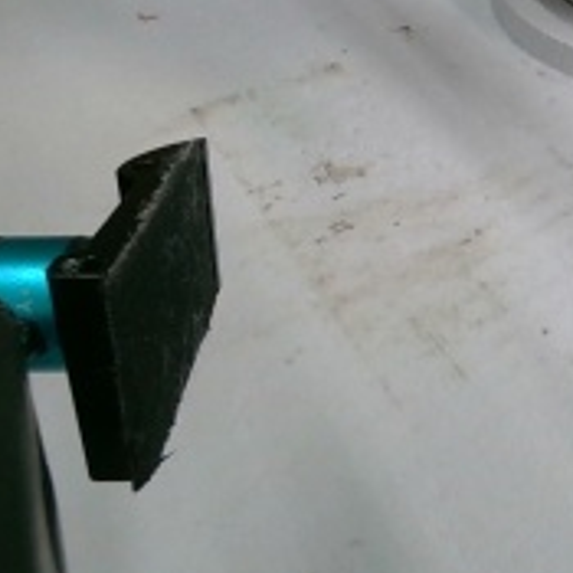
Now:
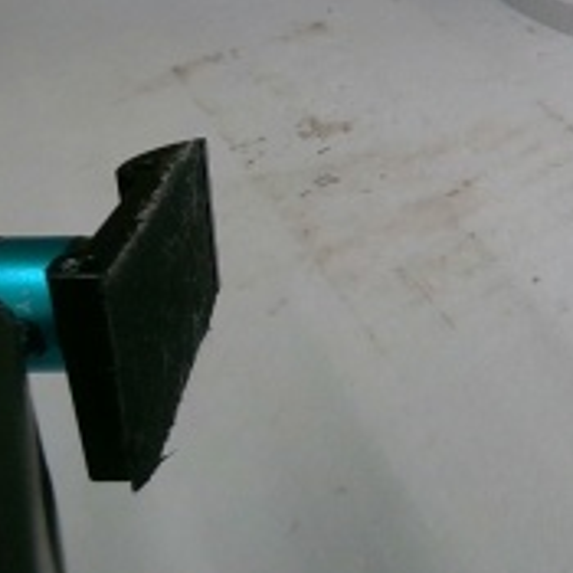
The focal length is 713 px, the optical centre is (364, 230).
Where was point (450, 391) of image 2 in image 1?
[462, 444]
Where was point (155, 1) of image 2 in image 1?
[173, 39]
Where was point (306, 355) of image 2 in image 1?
[321, 405]
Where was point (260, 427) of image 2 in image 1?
[277, 477]
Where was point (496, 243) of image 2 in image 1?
[507, 294]
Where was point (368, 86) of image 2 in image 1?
[382, 130]
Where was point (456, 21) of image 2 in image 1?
[469, 63]
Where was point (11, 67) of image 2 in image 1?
[33, 104]
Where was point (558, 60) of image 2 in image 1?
[568, 105]
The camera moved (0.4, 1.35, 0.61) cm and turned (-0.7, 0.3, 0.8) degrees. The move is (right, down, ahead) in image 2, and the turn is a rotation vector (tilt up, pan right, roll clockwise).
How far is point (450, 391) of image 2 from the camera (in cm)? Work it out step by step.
Match in image 1: (462, 444)
Lens distortion: small
With the camera's turn undone = (462, 444) rotated by (0.7, -0.3, -0.8) degrees = (461, 433)
Disparity in y = 433 - 391 = 42 px
Pixels from centre = 433 - 230 = 203 px
Depth = (focal length * move down - pixels from centre * move ahead) / disparity = (713 * 1.35 - 203 * 0.61) / 42 = (962.55 - 123.83) / 42 = 838.72 / 42 = 20.0 cm
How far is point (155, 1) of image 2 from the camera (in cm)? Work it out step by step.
Match in image 1: (173, 39)
Lens distortion: small
With the camera's turn undone = (173, 39) rotated by (0.7, -0.3, -0.8) degrees = (166, 32)
Disparity in y = 32 - 1 = 31 px
Pixels from centre = 32 - 230 = -198 px
Depth = (focal length * move down - pixels from centre * move ahead) / disparity = (713 * 1.35 - (-198) * 0.61) / 31 = (962.55 - (-120.78)) / 31 = 1083.33 / 31 = 34.9 cm
